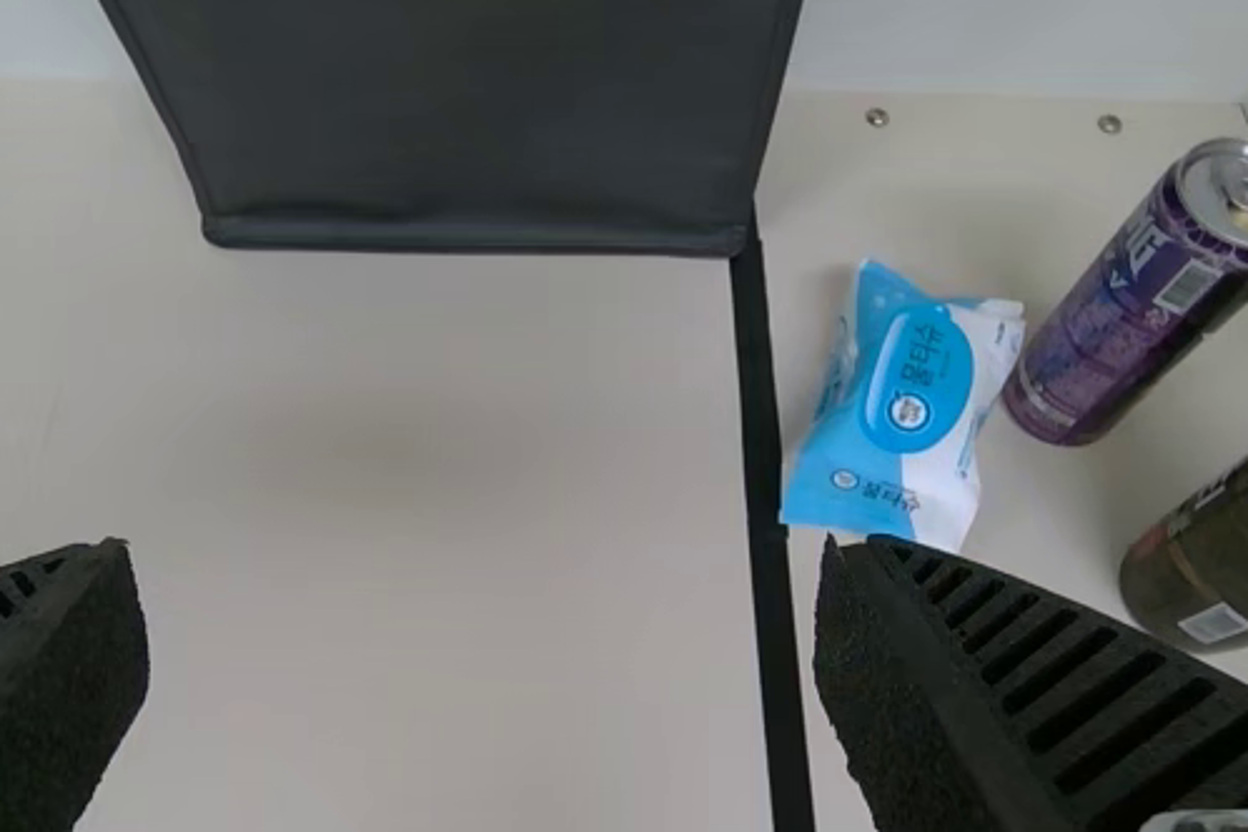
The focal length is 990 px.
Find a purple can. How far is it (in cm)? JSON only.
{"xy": [1231, 216], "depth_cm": 37.4}
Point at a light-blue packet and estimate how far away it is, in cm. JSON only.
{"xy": [918, 367], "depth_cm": 44.9}
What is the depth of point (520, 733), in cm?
43.5
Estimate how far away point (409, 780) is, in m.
0.426
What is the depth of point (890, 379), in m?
0.450
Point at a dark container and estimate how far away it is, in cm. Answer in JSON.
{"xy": [1246, 565], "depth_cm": 38.5}
